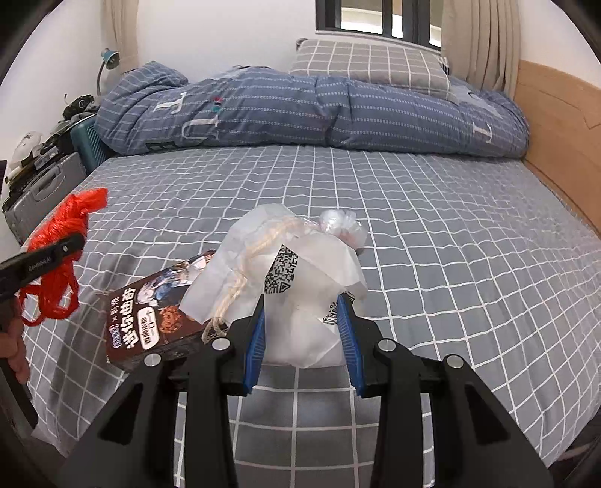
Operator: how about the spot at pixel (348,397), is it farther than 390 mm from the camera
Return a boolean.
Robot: false
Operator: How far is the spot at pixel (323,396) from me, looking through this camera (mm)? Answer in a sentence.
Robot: From the lens, the spot at pixel (323,396) is about 171 mm away.
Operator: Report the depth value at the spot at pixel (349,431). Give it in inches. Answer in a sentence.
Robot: The range from the camera to the spot at pixel (349,431) is 5.7 in.
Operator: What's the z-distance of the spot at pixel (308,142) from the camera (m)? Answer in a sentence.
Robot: The spot at pixel (308,142) sits 0.650 m from the camera.
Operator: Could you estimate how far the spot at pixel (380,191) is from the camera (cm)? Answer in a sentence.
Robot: The spot at pixel (380,191) has a depth from the camera of 45.7 cm.
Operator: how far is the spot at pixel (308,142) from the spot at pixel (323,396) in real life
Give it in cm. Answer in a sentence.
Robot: The spot at pixel (323,396) and the spot at pixel (308,142) are 65.1 cm apart.
